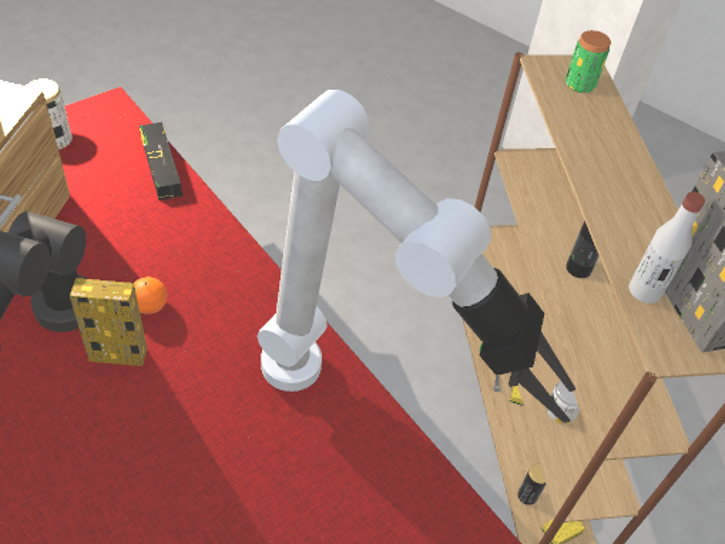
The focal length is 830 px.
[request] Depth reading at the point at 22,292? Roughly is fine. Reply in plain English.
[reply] About 1.3 m from the camera.
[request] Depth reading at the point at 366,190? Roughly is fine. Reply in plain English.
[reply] About 1.0 m from the camera.
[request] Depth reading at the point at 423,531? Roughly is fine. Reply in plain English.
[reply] About 1.3 m from the camera.
